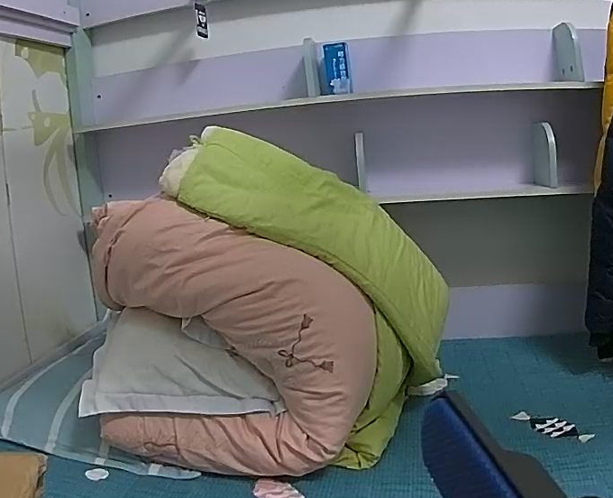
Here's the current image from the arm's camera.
<question>Give the 3D distance separating pixel x=595, y=359 and pixel x=22, y=142.</question>
<answer>~55.8in</answer>
<question>In this picture, how far from the camera is pixel x=281, y=342?</question>
<answer>~32.5in</answer>
<question>Estimate how far from the lens pixel x=22, y=142 is.</question>
<answer>~45.8in</answer>
<question>Where along the depth axis is pixel x=535, y=261, counting from the camera?</question>
<answer>~47.5in</answer>
